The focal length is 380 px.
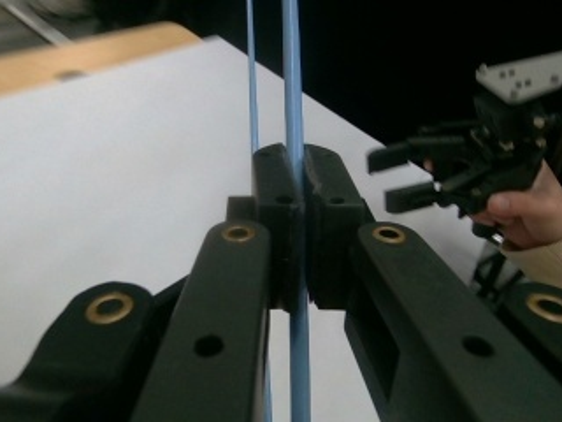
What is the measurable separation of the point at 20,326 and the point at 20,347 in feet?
0.050

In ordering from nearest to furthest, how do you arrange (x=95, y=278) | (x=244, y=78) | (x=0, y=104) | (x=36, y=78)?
(x=95, y=278) → (x=0, y=104) → (x=36, y=78) → (x=244, y=78)

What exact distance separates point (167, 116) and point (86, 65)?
0.516 feet

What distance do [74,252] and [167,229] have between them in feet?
0.257

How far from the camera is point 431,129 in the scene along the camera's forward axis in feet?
1.214

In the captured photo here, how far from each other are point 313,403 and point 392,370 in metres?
0.239

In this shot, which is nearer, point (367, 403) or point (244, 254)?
point (244, 254)

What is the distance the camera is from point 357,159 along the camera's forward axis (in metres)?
0.511

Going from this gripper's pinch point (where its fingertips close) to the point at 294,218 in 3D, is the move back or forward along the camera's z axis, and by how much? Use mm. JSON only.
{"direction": "back", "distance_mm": 20}

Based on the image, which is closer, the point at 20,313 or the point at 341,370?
the point at 20,313

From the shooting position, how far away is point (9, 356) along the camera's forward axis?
0.780 ft

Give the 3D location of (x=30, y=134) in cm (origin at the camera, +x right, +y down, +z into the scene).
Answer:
(-24.7, -7.6, 36.5)

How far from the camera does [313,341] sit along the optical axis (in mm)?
315

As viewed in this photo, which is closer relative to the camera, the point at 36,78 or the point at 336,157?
the point at 336,157

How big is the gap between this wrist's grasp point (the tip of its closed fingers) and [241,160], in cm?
33.9

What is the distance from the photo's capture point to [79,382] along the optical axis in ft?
0.158

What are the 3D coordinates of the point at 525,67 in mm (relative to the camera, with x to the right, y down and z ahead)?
(189, -111, 299)

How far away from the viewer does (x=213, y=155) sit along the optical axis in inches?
16.92

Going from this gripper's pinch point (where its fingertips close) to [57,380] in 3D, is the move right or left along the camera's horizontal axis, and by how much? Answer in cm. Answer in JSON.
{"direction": "left", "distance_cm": 3.0}

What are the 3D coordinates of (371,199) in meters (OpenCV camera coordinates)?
(0.108, -0.014, 0.461)

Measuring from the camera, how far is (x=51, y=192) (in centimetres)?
33.0

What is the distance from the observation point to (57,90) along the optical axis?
41.9 cm

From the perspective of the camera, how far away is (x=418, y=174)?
52.8cm

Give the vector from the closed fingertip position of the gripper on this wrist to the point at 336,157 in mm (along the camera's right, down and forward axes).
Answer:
(15, -11, 5)

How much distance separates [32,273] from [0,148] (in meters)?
0.145

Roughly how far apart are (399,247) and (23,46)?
192.7 centimetres

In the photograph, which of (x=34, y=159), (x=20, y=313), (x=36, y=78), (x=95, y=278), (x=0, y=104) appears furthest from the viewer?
(x=36, y=78)
